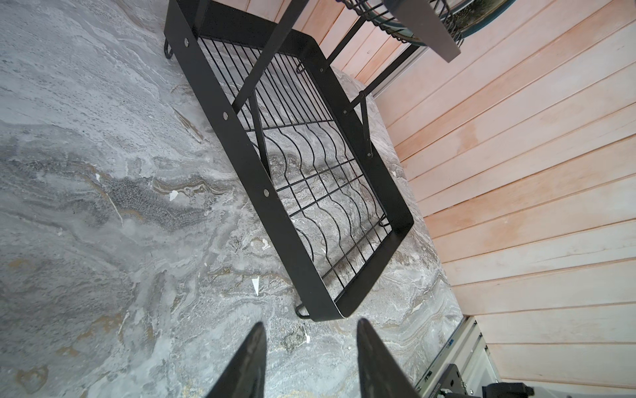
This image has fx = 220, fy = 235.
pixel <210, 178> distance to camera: 27.7 cm
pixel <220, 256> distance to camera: 25.1 cm
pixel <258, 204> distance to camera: 26.5 cm
